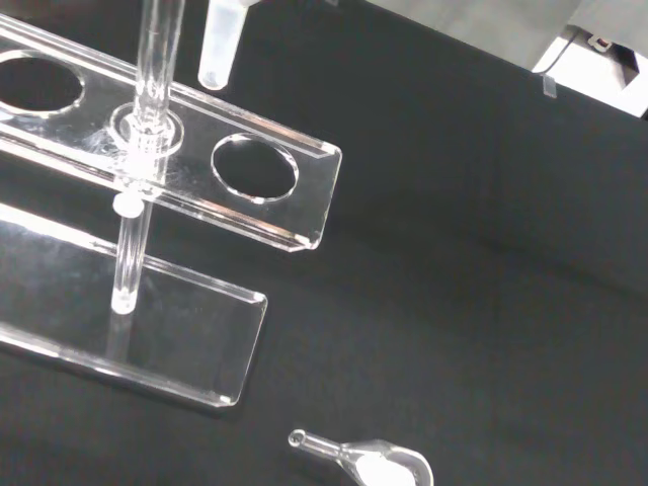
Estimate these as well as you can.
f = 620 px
Could you estimate how far the point at (102, 322) is from the camera? Report lengths in cm. A rough figure will do.
44 centimeters
At what distance from the camera does the point at (432, 141) appear? Report lengths in cm. A rough figure will do.
69 centimeters
Between the point at (290, 107) and the point at (388, 327), which is nearer the lens?
the point at (388, 327)
In this picture, how far from the camera is the point at (304, 35)? Report lengths in cm. A rough figure will do.
72 centimeters
